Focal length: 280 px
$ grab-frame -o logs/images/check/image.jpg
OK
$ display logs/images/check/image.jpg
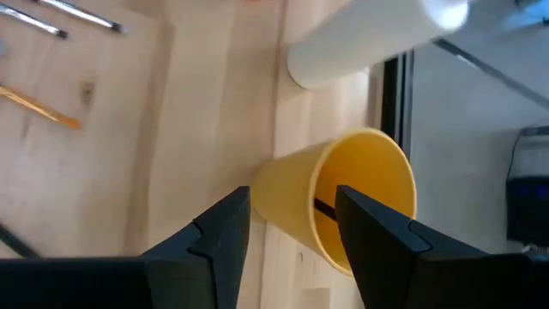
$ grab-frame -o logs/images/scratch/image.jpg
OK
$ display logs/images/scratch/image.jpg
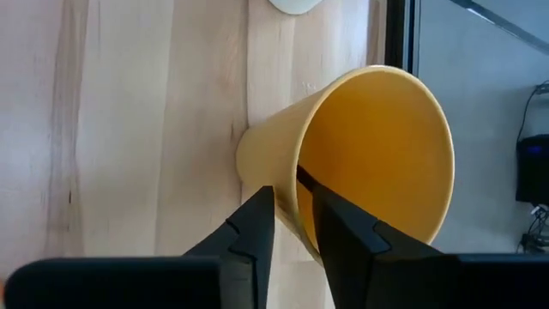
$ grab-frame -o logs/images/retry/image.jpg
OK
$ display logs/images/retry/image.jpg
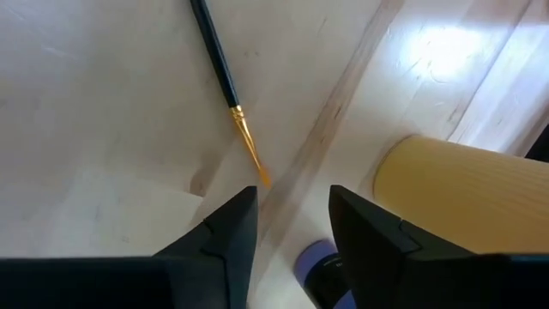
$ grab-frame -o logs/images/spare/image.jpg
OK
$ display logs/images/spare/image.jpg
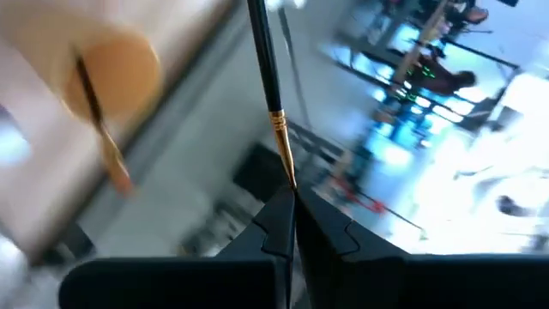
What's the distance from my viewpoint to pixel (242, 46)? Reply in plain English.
The camera is 1886 mm from pixel (242, 46).
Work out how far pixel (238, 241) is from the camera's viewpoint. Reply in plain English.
The depth is 64 mm.
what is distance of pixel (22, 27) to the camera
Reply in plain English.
Approximately 236 mm.
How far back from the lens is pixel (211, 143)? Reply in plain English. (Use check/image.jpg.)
I'd say 224 mm.
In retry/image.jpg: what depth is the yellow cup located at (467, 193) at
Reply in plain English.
Maybe 122 mm.
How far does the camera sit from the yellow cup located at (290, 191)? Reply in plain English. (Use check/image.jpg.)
About 164 mm.
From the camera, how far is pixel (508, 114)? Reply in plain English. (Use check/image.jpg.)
2131 mm or so.
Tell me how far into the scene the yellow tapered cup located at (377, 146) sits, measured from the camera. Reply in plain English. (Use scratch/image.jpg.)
Somewhere near 145 mm.
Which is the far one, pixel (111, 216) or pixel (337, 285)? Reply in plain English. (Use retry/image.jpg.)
Farther: pixel (337, 285)
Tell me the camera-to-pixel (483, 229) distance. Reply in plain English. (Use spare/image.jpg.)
Pixel (483, 229) sits about 3516 mm away.
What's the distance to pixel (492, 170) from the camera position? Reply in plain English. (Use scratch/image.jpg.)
It's about 1854 mm away.
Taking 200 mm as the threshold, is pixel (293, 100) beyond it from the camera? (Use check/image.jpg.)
yep
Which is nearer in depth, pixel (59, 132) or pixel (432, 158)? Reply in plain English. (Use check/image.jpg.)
Pixel (59, 132) is the nearer one.
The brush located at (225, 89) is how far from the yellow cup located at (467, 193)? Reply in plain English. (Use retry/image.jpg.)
It's about 114 mm.
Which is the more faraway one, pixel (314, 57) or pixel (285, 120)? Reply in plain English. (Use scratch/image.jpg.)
That would be pixel (314, 57).
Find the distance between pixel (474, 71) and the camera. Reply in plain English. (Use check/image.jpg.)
It's about 1960 mm away.
